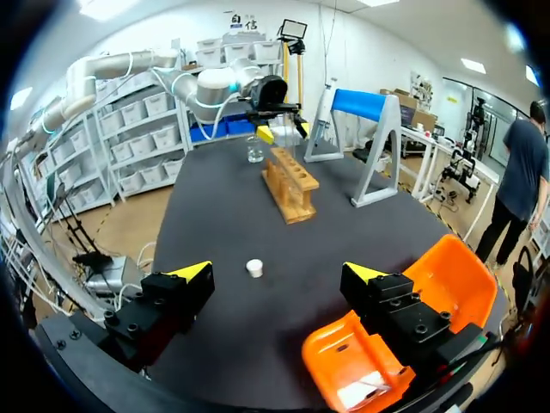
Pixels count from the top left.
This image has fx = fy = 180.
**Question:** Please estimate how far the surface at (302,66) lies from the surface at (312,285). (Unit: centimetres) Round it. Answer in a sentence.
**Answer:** A string stretched from the surface at (302,66) to the surface at (312,285) would measure 280 cm.

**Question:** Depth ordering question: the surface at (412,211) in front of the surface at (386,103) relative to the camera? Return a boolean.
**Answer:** false

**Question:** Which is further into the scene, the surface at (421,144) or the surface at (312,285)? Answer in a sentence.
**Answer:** Of the surface at (421,144) and the surface at (312,285), the camera is farther from the surface at (421,144).

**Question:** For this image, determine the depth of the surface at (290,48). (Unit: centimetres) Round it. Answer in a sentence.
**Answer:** The surface at (290,48) lies at roughly 169 cm from the camera.

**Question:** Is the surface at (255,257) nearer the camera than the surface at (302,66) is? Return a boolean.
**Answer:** true

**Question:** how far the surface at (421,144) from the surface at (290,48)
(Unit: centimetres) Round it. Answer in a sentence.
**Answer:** Going straight from the surface at (421,144) to the surface at (290,48) covers 301 cm.

